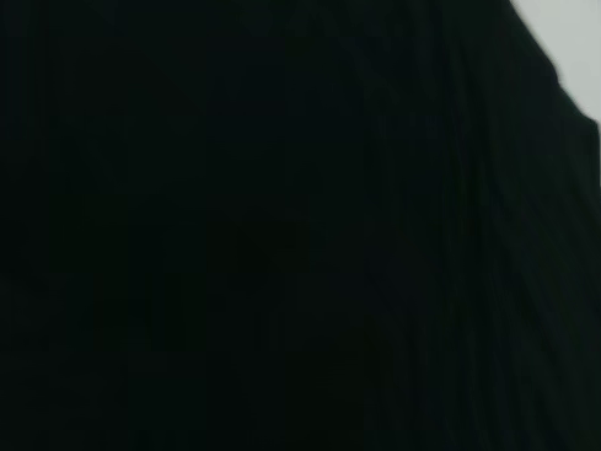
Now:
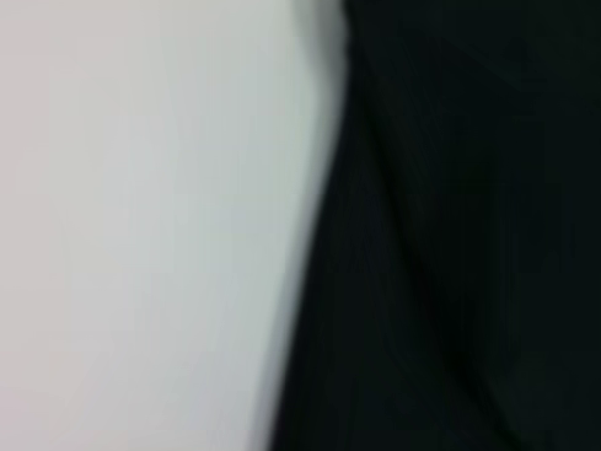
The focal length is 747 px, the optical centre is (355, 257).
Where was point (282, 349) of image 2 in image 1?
out of view
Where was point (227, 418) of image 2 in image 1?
out of view
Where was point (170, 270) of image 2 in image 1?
out of view
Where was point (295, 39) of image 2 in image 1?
out of view
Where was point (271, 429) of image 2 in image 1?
out of view
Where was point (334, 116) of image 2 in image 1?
out of view
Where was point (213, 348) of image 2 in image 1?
out of view
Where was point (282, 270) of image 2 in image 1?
out of view
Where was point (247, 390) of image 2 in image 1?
out of view
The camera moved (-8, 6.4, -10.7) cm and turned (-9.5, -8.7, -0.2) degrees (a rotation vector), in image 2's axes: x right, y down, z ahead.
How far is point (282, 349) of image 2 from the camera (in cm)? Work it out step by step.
Same point in image 1: out of view, so can't triangulate
Estimated depth ≈ 23.0 cm
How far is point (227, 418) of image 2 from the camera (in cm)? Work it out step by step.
Same point in image 1: out of view, so can't triangulate
Estimated depth ≈ 21.1 cm
